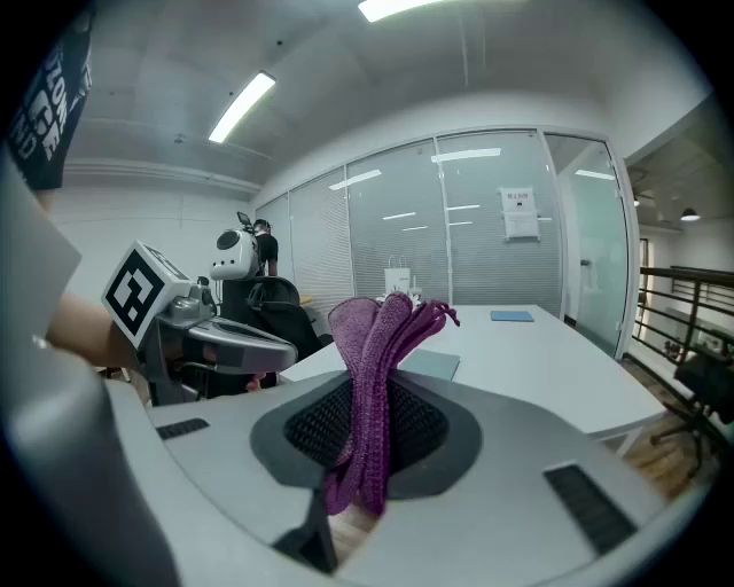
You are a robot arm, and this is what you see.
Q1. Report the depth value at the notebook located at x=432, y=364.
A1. 0.46 m.

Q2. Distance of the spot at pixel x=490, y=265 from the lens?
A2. 1.40 m.

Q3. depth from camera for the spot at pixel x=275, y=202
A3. 2.74 m.

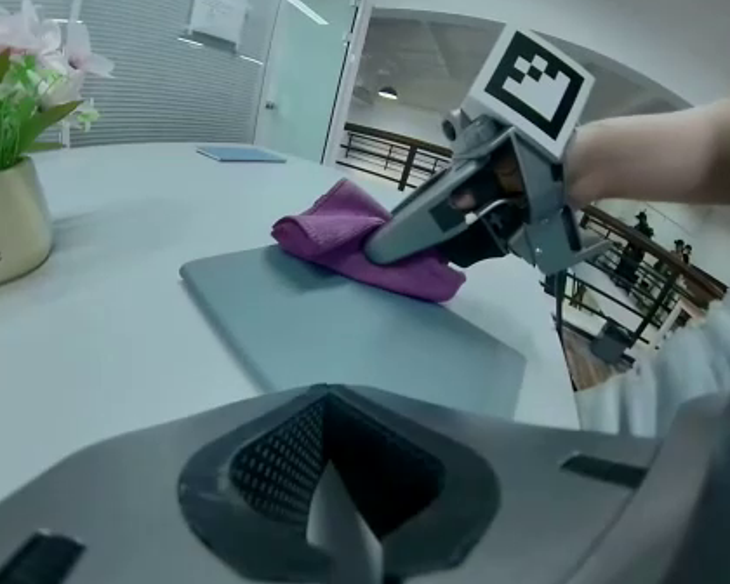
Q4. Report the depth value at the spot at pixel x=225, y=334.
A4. 0.14 m.

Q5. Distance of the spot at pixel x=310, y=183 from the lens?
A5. 0.51 m.

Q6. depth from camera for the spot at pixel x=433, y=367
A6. 0.16 m.

